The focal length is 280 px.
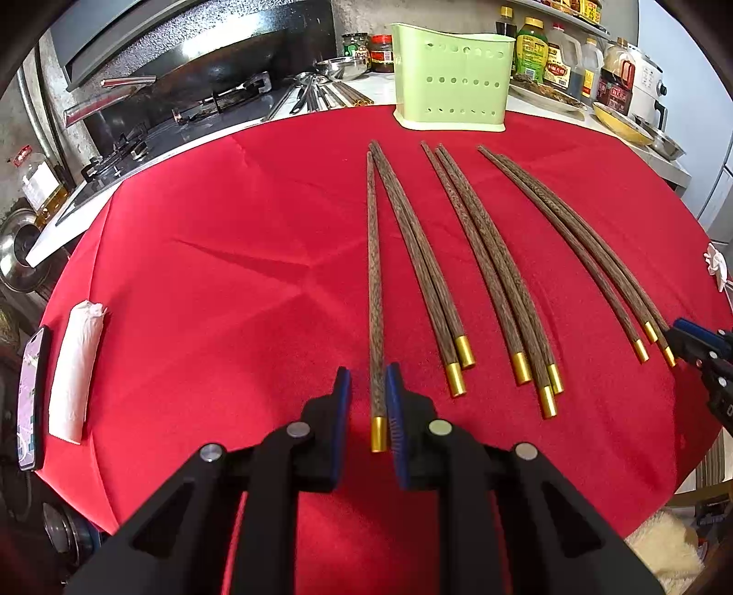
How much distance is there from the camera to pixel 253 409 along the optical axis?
12.8 cm

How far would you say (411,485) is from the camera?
65mm

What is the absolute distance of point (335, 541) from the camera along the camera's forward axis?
9.2 centimetres

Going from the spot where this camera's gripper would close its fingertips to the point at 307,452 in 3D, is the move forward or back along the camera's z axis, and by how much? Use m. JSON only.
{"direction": "back", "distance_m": 0.060}

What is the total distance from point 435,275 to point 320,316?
0.226ft

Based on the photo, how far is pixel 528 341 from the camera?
0.130m

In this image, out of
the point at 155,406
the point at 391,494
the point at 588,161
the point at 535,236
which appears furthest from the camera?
the point at 588,161

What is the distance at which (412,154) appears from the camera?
24.5cm

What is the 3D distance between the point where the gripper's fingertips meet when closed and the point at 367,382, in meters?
0.002

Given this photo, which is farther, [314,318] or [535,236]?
[535,236]

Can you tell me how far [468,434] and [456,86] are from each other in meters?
0.337

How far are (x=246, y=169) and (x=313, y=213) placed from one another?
5.26 inches

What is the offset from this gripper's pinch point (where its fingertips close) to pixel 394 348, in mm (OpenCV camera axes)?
(15, -15, 10)

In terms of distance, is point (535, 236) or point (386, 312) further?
point (535, 236)

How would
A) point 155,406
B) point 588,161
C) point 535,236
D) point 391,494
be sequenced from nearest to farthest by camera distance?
point 391,494, point 155,406, point 535,236, point 588,161

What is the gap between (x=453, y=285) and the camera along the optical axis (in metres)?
0.157

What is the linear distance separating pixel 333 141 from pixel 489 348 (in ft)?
0.887

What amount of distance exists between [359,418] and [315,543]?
0.065 metres

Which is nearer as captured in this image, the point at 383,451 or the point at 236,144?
the point at 383,451

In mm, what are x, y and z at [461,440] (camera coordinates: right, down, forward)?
(27, 38, 71)

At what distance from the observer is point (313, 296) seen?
161 millimetres

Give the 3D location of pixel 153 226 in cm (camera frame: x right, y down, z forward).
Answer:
(-22.7, -8.8, 23.1)

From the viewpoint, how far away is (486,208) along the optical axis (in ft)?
0.634

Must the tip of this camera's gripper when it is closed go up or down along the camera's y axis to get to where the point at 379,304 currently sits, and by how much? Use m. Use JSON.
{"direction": "up", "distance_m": 0.037}

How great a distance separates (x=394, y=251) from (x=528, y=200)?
5.34 inches

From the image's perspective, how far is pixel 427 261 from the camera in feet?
0.540

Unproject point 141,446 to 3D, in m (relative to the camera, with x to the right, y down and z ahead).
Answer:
(-0.135, 0.084, 0.114)
